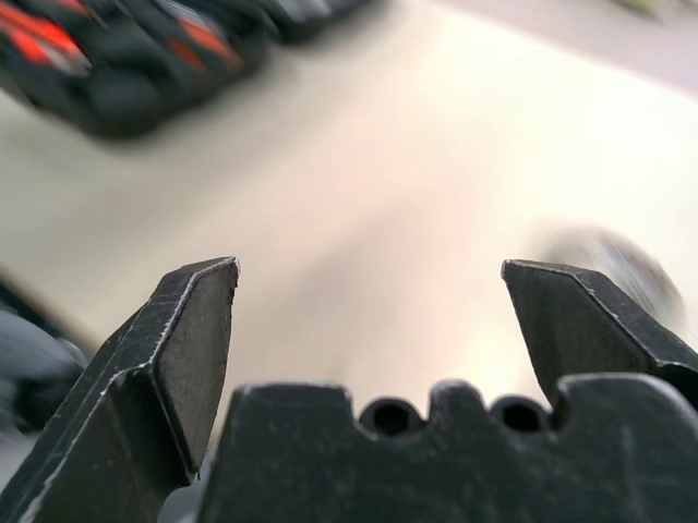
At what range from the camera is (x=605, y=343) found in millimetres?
68

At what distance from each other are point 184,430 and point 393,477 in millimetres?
36

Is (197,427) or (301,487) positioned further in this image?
(197,427)

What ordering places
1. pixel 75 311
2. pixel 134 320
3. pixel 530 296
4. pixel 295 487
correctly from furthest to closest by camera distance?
1. pixel 75 311
2. pixel 530 296
3. pixel 134 320
4. pixel 295 487

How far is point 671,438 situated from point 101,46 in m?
0.30

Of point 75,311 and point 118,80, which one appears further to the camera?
point 118,80

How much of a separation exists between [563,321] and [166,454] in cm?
7.2

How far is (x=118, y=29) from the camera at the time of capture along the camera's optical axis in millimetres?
255

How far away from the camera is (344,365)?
15.8 cm

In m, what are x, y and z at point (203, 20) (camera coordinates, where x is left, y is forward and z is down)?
(0.087, 0.267, -0.149)

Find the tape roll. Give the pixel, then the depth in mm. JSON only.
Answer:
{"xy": [610, 263], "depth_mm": 194}

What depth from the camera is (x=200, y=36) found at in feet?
0.84

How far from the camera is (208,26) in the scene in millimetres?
265

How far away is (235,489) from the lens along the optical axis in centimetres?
4.3

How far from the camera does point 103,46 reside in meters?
0.25

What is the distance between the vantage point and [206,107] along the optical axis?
24.2 centimetres

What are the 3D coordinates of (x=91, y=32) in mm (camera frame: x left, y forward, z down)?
(149, 254, -135)

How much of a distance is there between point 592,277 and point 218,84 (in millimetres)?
237
